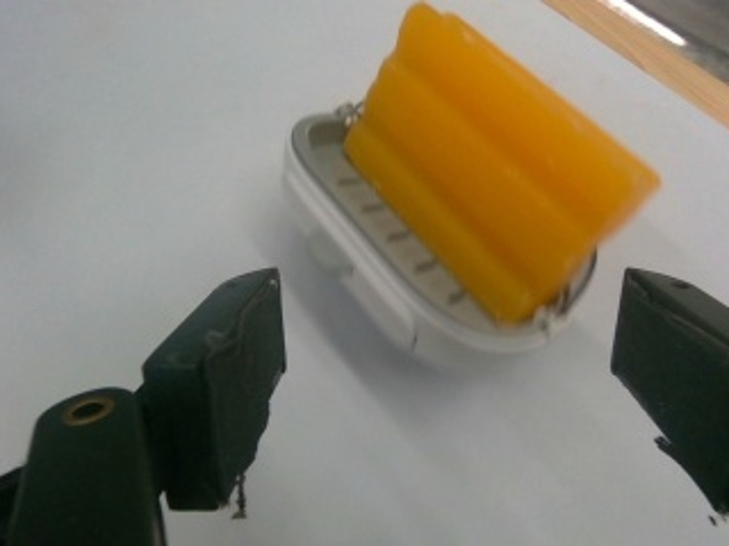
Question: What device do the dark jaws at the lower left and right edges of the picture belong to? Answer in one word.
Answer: Gripper

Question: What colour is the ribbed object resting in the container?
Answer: The ribbed object is orange.

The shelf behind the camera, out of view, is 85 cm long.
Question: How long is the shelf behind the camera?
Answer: The shelf is 85 cm long.

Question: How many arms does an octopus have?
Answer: An octopus has eight arms.

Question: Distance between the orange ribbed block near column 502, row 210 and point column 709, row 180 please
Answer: 160 mm.

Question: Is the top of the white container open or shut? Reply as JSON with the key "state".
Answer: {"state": "open"}

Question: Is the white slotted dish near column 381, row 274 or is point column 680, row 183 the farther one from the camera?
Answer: Point column 680, row 183.

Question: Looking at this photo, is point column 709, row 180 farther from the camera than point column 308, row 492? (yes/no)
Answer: Yes.

